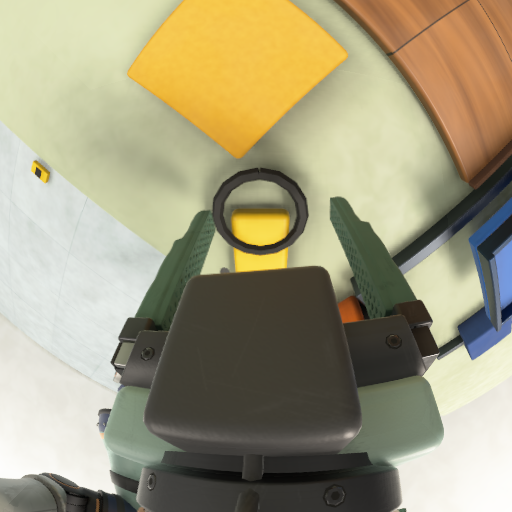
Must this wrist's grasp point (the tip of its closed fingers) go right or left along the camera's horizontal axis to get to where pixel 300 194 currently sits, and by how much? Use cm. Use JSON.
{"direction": "right", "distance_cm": 2.4}

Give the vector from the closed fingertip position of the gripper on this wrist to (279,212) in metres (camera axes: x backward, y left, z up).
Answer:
(-0.035, -0.009, 0.007)

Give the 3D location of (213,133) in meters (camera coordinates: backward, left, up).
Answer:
(-0.136, 0.026, 0.075)

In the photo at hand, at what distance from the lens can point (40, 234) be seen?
113.8 cm

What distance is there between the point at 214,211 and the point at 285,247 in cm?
6.7

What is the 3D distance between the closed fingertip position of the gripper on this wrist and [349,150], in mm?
88

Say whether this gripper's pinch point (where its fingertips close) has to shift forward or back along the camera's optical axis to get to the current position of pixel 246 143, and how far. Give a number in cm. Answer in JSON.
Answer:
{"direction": "back", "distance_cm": 2.7}

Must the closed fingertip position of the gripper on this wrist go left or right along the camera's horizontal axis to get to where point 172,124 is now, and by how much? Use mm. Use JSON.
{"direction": "left", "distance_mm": 78}

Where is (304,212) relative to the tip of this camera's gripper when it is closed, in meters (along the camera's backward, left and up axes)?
(-0.023, -0.028, 0.005)

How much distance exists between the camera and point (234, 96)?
0.122 m

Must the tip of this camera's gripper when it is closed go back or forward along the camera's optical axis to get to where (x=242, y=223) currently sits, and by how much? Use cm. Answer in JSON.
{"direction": "forward", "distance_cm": 3.7}

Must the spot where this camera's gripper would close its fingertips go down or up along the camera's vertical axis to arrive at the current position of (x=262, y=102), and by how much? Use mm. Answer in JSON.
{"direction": "up", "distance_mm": 60}

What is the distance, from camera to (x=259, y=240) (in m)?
0.212

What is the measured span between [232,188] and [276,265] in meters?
0.084

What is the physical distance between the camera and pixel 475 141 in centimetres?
14.0

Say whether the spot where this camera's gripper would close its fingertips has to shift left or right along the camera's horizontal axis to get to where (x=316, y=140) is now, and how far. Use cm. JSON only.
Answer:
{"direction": "right", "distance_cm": 3.7}

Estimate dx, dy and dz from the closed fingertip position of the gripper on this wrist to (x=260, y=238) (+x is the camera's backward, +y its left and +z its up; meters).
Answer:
(-0.045, 0.006, -0.014)

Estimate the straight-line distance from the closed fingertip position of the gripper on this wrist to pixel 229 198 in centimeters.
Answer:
5.8

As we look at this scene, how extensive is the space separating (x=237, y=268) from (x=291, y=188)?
93mm

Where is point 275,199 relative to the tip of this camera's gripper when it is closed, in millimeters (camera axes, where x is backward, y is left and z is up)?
(-42, -7, 20)
